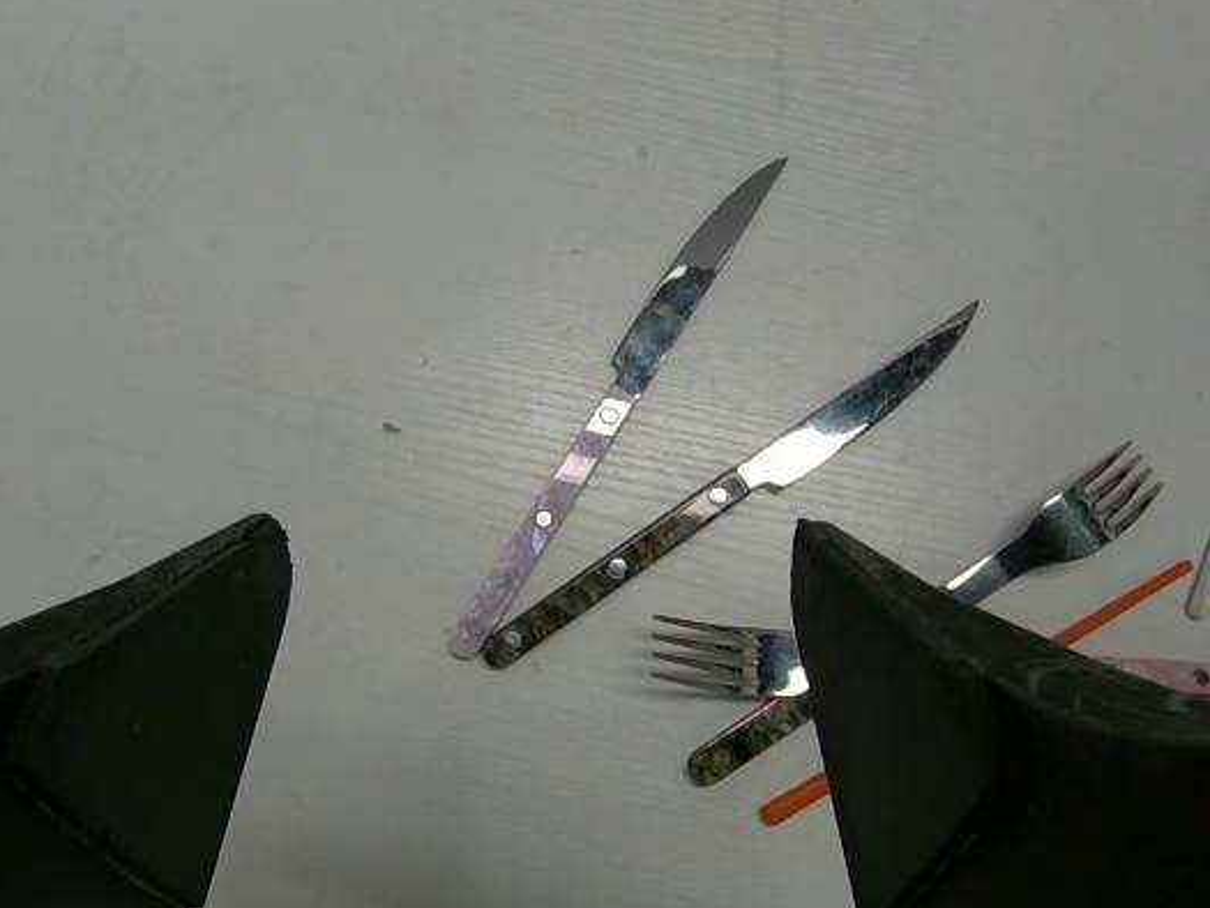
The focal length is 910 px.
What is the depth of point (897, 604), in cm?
10.3
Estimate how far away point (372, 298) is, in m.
0.357
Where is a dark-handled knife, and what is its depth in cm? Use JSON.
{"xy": [858, 406], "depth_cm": 34.8}
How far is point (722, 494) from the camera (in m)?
0.338
